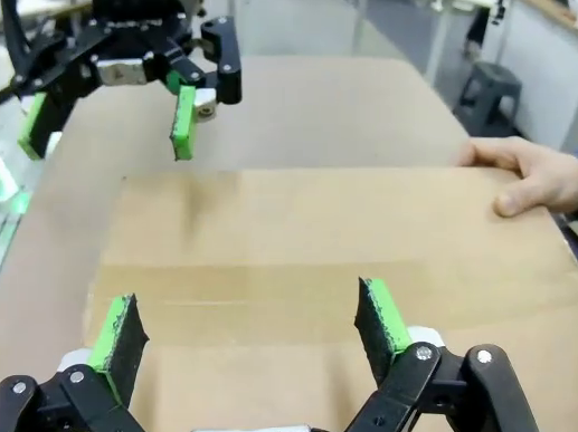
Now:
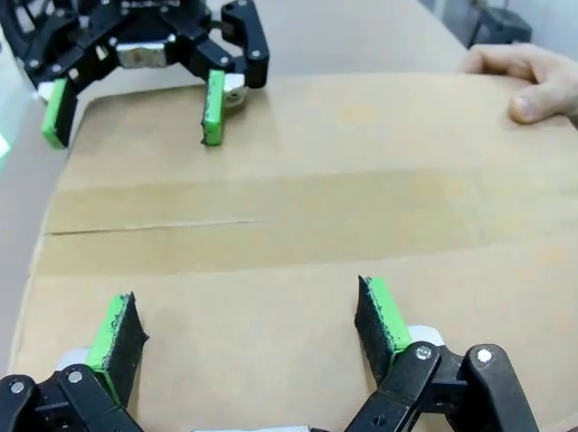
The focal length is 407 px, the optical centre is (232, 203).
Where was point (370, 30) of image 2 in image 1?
[367, 102]
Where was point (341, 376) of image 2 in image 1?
out of view
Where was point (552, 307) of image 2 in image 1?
hidden
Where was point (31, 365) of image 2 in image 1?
hidden
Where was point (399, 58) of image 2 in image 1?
[393, 132]
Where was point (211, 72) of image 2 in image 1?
moved
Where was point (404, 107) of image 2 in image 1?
[396, 201]
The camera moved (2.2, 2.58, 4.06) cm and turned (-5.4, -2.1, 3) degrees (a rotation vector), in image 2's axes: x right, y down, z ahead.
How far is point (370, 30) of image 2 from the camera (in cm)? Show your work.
In image 1: (367, 102)
Lens distortion: too large to triangulate
Depth ≈ 53.4 cm
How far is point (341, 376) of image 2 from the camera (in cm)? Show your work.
In image 1: out of view, so can't triangulate
Depth ≈ 12.5 cm
